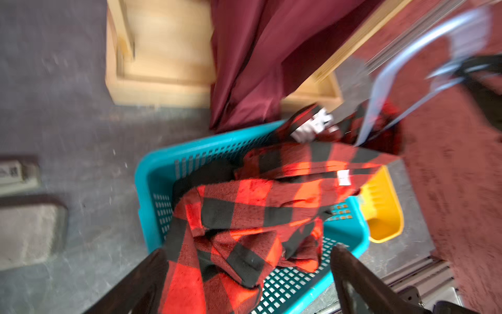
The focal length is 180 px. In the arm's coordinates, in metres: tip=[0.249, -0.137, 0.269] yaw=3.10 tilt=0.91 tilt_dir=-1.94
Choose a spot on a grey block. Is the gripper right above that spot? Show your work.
Grey block: at (46, 228)
Going straight down, the gripper lands at: (206, 242)
Offset right in the picture ≈ -0.189 m
Offset up in the picture ≈ 0.014 m
Picture right, in the arm's axes = (cos(yaw), sin(yaw)) = (cos(3.10), sin(3.10)) = (-0.999, 0.042)
Picture up, in the arm's axes = (-sin(yaw), cos(yaw)) = (-0.042, -0.999)
Move = offset right * picture right + offset up * picture up = -0.189 * (-0.999, 0.042) + 0.014 * (-0.042, -0.999) = (0.188, -0.022) m
Goal = tip + move = (0.249, -0.137) + (0.188, -0.022) = (0.437, -0.159) m
Length of the move = sqrt(0.188^2 + (-0.022)^2) = 0.189 m
Lined up (within 0.02 m)? 0.189 >= 0.02, so no
